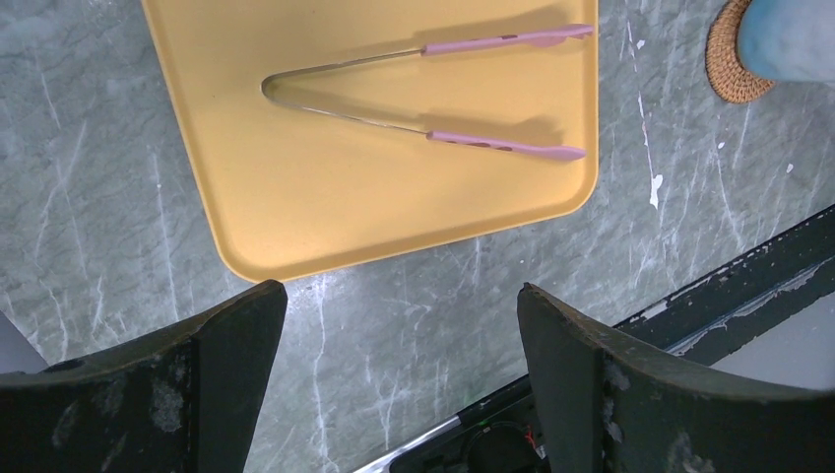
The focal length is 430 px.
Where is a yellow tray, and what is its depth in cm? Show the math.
Location: (332, 192)
Opposite edges: (184, 140), (597, 140)
Size in the image = 597 - 184 = 413 px
Physical size ~ 31.5 cm
Depth = focal length * physical size / size in the image = 430 * 31.5 / 413 = 32.8 cm
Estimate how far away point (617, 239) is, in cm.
40.7
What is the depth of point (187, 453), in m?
0.087
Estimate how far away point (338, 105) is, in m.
0.298
